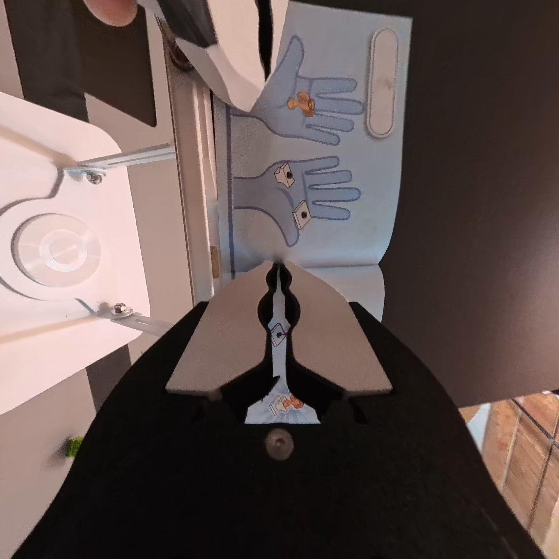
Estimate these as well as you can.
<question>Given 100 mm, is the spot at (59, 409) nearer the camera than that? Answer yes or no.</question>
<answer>no</answer>
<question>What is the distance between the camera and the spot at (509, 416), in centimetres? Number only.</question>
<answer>332.1</answer>
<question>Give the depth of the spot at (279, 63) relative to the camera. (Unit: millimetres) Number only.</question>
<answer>118</answer>
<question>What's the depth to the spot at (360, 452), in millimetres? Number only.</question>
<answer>48</answer>
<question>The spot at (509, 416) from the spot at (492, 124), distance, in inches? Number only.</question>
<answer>193.0</answer>
